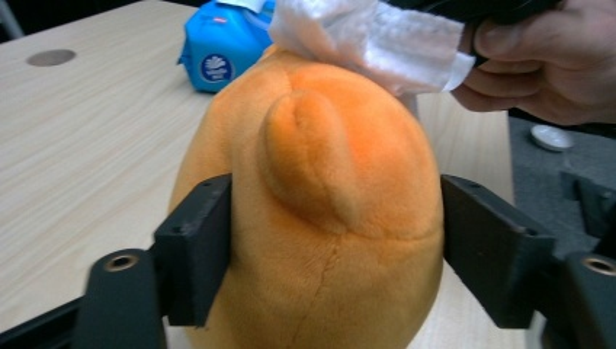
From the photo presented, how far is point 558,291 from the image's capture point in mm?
63

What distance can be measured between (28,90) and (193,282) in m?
0.38

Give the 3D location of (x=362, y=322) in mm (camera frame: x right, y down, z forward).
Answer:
(13, 36, 77)

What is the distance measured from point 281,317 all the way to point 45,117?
32.9cm

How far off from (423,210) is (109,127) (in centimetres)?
29.6

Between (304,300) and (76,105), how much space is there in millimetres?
337

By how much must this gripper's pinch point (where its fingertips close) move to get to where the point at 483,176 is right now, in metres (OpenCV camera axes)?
(0.139, -0.006, 0.153)

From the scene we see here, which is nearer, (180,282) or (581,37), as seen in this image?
(180,282)

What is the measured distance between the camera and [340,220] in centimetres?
7.6

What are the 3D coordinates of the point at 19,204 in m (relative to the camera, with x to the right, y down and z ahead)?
(-0.200, 0.020, 0.217)

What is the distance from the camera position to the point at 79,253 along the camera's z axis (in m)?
0.19

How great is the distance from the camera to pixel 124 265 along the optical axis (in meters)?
0.06

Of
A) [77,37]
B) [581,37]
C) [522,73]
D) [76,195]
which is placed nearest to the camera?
[581,37]

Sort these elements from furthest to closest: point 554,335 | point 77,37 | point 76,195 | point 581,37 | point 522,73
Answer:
1. point 77,37
2. point 76,195
3. point 522,73
4. point 581,37
5. point 554,335

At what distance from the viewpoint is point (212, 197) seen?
0.259ft

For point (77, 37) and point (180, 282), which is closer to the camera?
point (180, 282)

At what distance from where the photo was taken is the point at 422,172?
83 mm

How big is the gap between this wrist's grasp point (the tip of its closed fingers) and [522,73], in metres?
0.14

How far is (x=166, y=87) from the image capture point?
33.8 centimetres

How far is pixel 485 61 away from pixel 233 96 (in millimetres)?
135

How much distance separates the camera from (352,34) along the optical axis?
0.325 feet

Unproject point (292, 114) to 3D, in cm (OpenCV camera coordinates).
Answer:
(-0.4, -1.5, 7.7)

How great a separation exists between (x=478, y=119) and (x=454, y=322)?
0.23m

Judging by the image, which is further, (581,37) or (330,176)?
(581,37)

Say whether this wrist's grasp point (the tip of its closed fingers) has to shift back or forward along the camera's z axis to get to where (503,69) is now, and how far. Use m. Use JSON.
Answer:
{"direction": "forward", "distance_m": 0.051}

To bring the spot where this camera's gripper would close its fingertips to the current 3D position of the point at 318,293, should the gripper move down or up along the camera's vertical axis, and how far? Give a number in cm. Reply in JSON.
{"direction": "down", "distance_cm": 2.1}

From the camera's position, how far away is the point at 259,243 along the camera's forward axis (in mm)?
80
